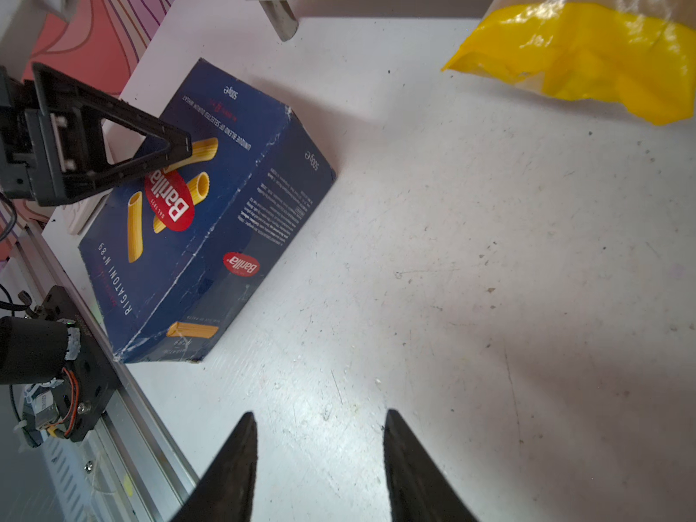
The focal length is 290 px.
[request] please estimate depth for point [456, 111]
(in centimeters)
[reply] Looks like 22.3 cm.
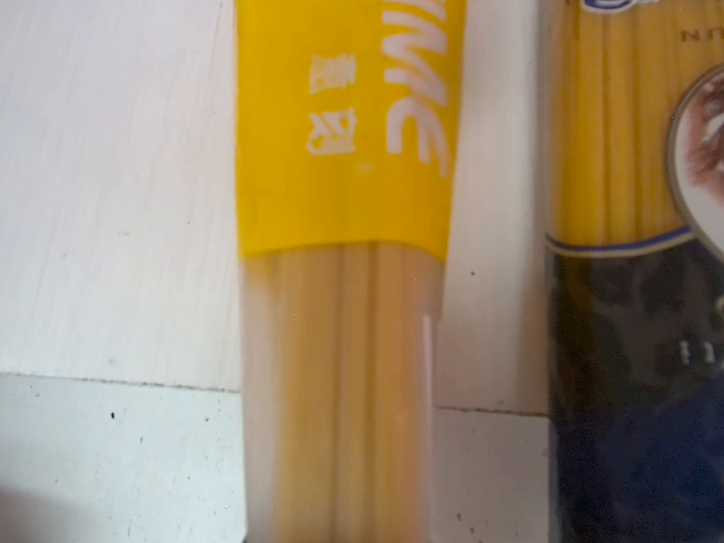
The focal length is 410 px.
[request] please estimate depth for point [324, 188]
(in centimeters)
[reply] Looks like 7.1 cm.
